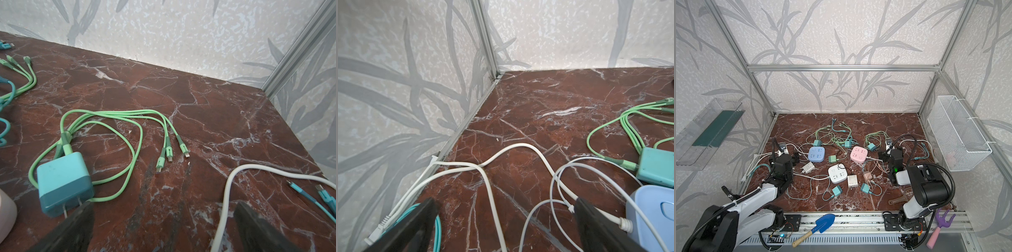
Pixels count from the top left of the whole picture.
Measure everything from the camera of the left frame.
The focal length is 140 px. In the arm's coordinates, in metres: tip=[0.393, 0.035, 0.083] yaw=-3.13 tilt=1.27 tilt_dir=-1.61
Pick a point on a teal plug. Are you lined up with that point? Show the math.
Teal plug: at (64, 183)
Going straight down, the gripper lands at: (149, 235)
Gap right in the image ~ -0.086 m
Gap up in the image ~ 0.031 m
Image right, in the arm's axes = (cos(yaw), sin(yaw)) = (cos(-3.13), sin(-3.13)) = (-1.000, -0.012)
Image up, in the arm's axes = (-sin(yaw), cos(yaw)) = (0.012, -1.000)
Move = gap right * image right + gap up * image up = -0.086 * (-1.000, -0.012) + 0.031 * (0.012, -1.000) = (0.086, -0.030) m
New position = tip + move = (0.393, 0.035) + (0.086, -0.030) = (0.479, 0.005) m
Length of the move = sqrt(0.086**2 + (-0.030)**2) = 0.091 m
Lined up (within 0.02 m)? 0.091 >= 0.02, so no
